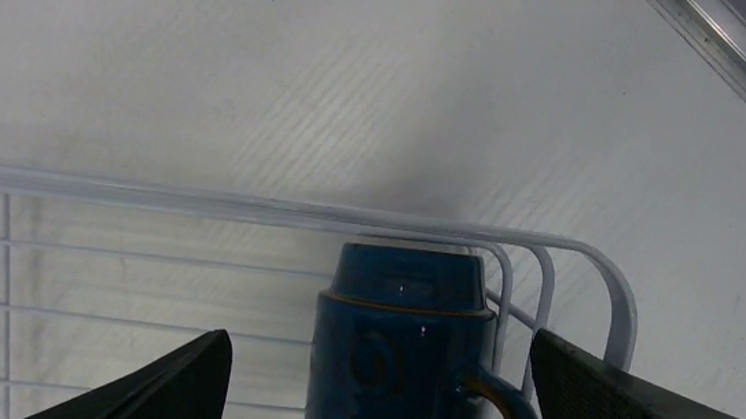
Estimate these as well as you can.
Question: Which direction in the image should the dish rack at (78, 276) move to be in line with the gripper? Say right or left.
Answer: Right.

Question: To get to the dark blue cup at (405, 322) in this view, which way must the dish rack at (78, 276) slide, left or right?
Answer: Right.

Question: Thinking about the dark blue cup at (405, 322), would the dish rack at (78, 276) need to go farther away from the camera or closer to the camera to end up in the same spot?
Answer: Closer.

